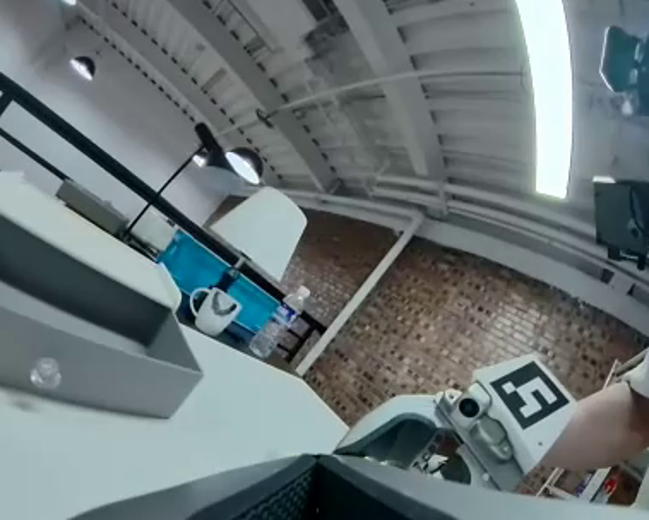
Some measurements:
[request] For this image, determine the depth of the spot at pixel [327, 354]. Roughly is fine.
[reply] 2.31 m
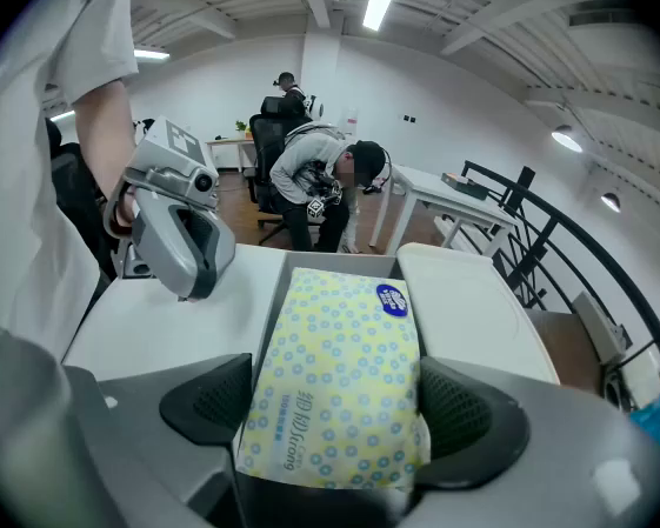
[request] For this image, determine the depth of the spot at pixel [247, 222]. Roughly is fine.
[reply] 1.69 m
